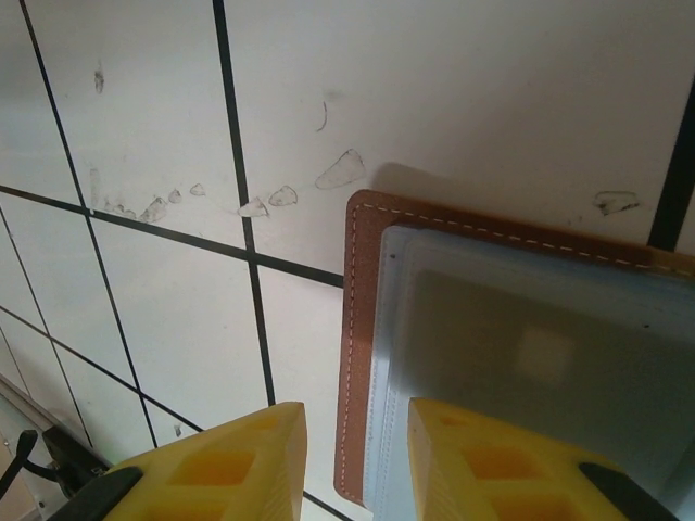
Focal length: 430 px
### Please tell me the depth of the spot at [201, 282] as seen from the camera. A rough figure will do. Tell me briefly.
I'd say 6 inches.

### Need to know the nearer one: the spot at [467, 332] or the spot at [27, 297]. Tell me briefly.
Going with the spot at [467, 332].

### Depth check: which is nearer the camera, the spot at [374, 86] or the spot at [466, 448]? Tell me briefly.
The spot at [466, 448].

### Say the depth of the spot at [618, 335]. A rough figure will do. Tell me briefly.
3 inches.

